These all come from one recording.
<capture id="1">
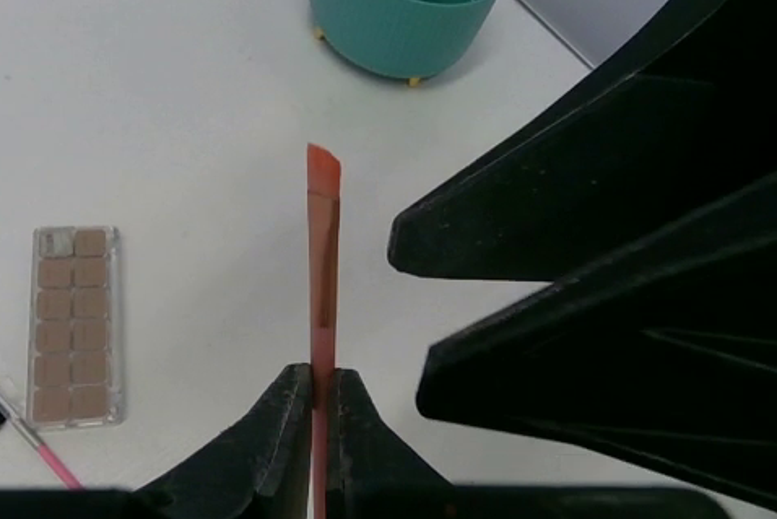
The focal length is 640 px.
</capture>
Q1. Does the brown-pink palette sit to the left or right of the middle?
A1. left

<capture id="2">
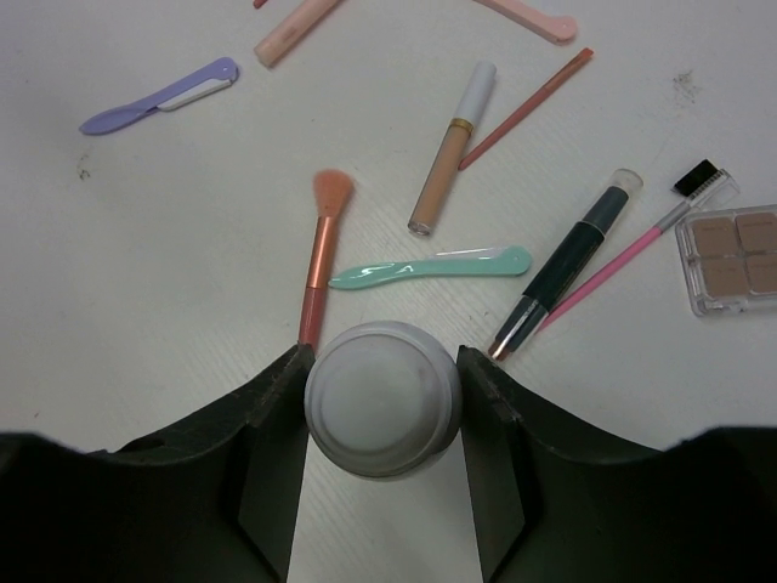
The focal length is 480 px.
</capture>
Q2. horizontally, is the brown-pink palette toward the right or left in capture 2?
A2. right

